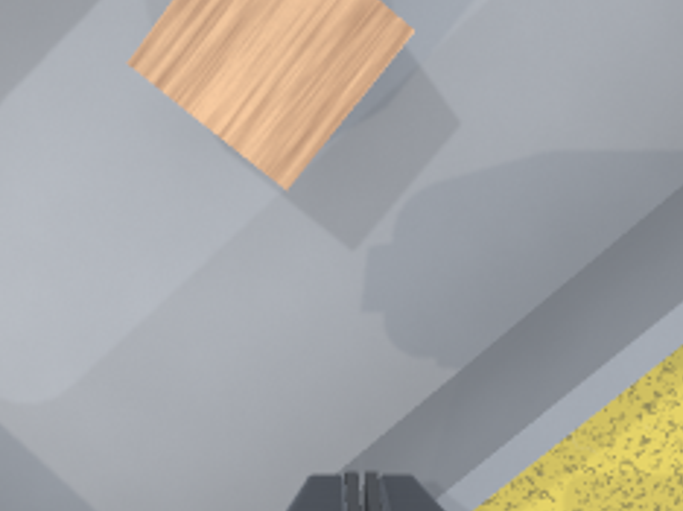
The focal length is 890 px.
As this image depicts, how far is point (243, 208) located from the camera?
0.180 meters

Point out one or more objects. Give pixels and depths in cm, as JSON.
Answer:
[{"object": "tray", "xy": [182, 334], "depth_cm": 18.6}, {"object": "cube", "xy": [269, 42], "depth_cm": 14.1}]

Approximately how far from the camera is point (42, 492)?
0.193 m

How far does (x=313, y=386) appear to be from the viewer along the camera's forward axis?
0.622 ft

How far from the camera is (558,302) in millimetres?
181

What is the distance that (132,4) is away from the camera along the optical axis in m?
0.170
